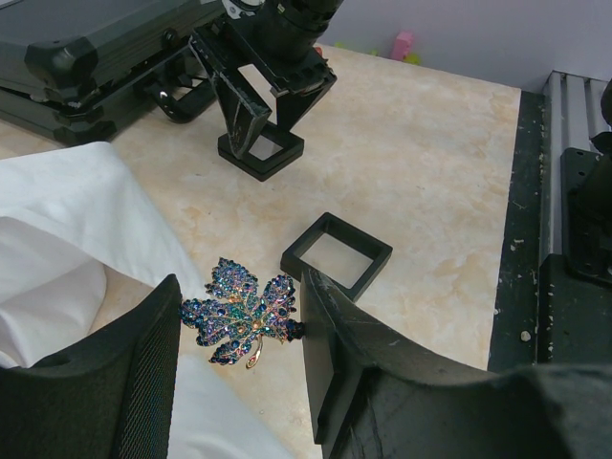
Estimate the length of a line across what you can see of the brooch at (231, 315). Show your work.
Real span ≈ 3.7 cm
Edges: (197, 336), (291, 279)
Span in pixels = sqrt((291 - 197)^2 + (336 - 279)^2) = 110 px
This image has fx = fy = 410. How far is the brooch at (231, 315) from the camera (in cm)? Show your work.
Depth = focal length * real span / span in pixels = 410 * 3.7 / 110 = 13.8 cm
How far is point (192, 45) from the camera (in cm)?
38.0
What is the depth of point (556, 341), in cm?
31.2
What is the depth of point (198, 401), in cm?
25.4
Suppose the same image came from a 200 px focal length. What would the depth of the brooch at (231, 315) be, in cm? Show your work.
Depth = focal length * real span / span in pixels = 200 * 3.7 / 110 = 6.7 cm
